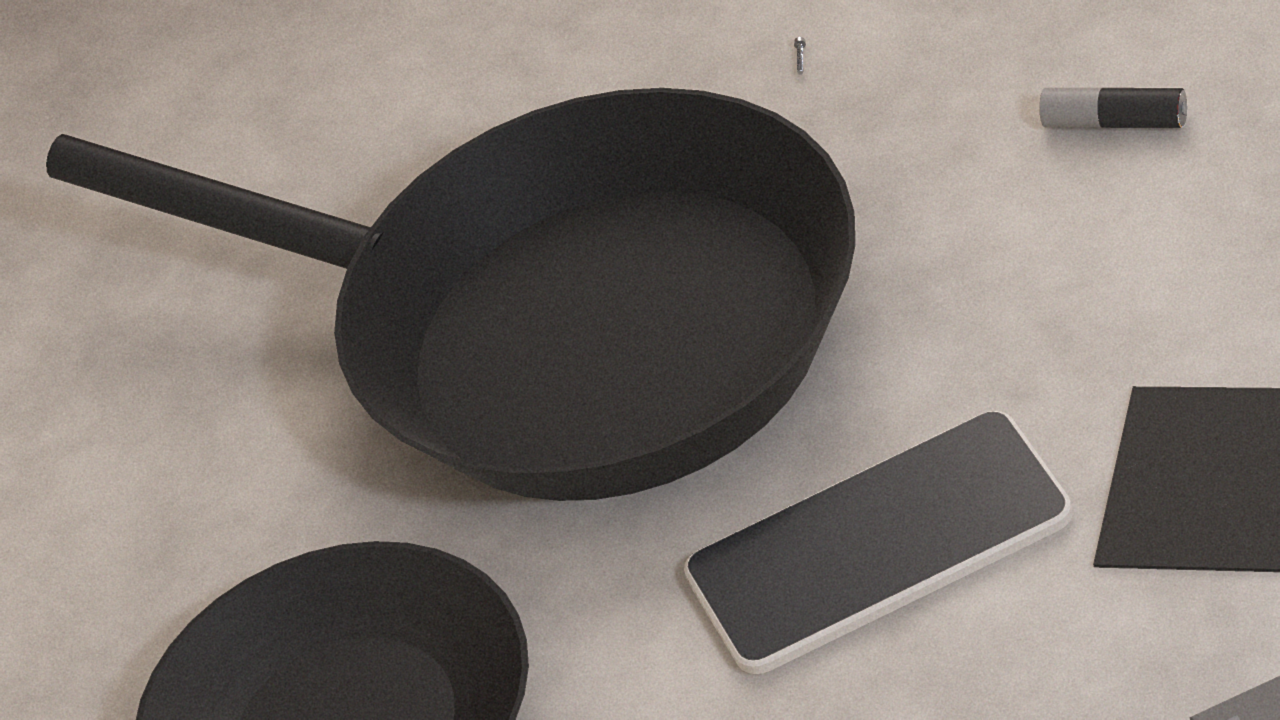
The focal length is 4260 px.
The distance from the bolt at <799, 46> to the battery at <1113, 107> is 0.17 m.
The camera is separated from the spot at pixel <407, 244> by 1.97 m.
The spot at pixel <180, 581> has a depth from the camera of 1.89 m.
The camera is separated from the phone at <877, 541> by 1.80 m.
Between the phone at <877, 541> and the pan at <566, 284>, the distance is 0.24 m.
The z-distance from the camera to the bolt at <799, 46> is 2.04 m.
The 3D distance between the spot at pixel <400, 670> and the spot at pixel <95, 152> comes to 0.33 m.
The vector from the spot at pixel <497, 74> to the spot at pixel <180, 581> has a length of 0.33 m.
